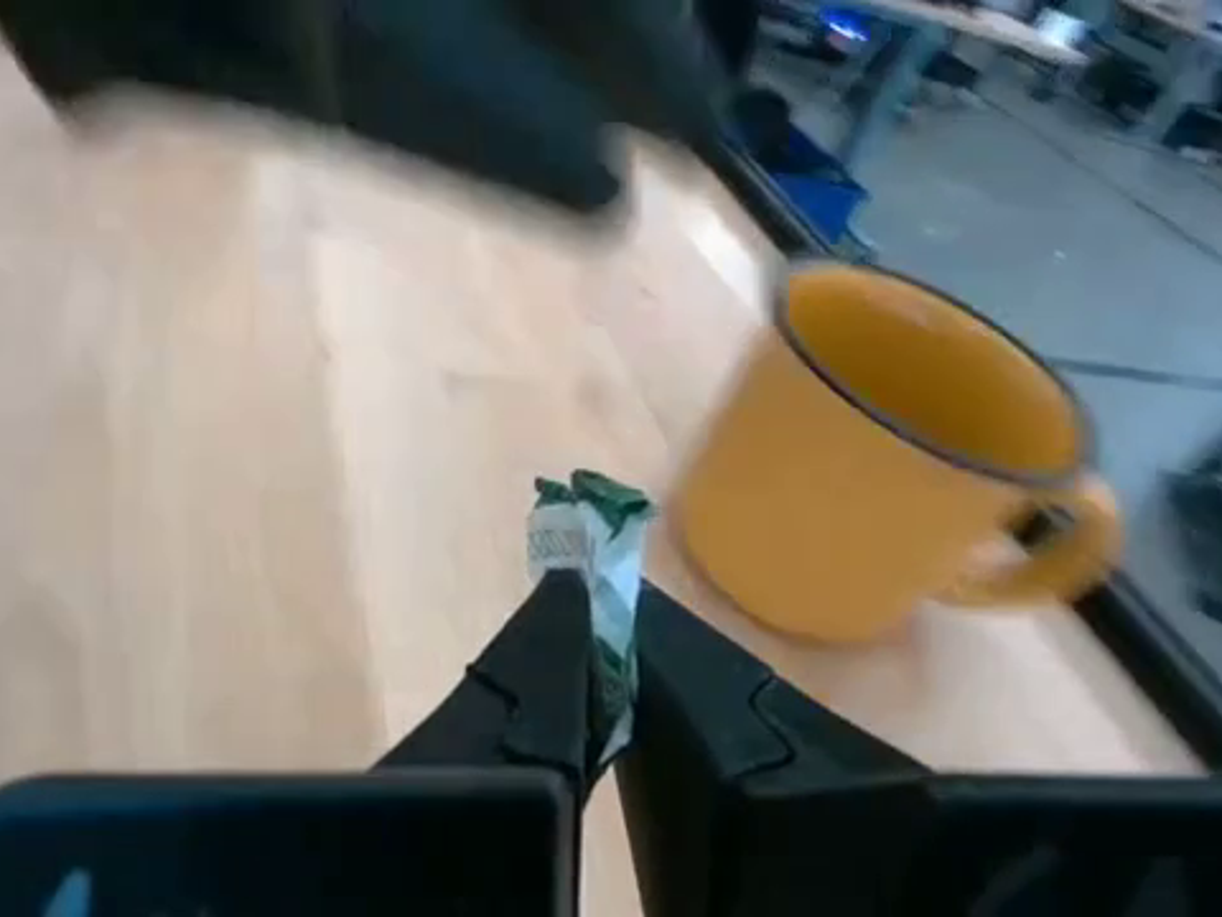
Would the amber cup go between two walls 34cm apart? (Y/N) Y
Please report the distance between the lens and the amber cup. I need it in cm. 23.5cm
